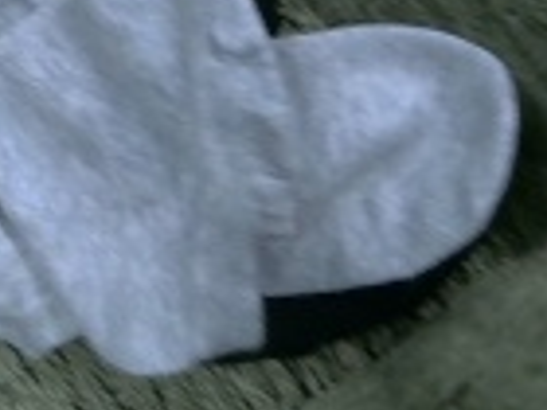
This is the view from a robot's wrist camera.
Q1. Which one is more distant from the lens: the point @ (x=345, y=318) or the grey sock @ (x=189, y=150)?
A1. point @ (x=345, y=318)

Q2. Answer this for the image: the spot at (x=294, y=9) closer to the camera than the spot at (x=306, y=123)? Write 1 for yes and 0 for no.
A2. 0

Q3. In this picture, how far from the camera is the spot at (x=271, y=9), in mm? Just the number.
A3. 229

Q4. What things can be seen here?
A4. A pale folded sock-like piece of fabric, a dark area beneath it, and a carpet-like surface.

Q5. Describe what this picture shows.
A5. A blurry close-up shows pale, bluish-grey fabric that looks like a folded sock, with a rounded end pointing to the right. Something very dark shows along its lower edge. It all rests on a textured, greenish-brown surface that looks like carpet.

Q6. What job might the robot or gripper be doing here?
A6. It may be about to pick up or handle the fabric, but no gripper is in view, so the task isn't clear.

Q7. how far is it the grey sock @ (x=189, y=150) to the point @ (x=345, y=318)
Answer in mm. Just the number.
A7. 63

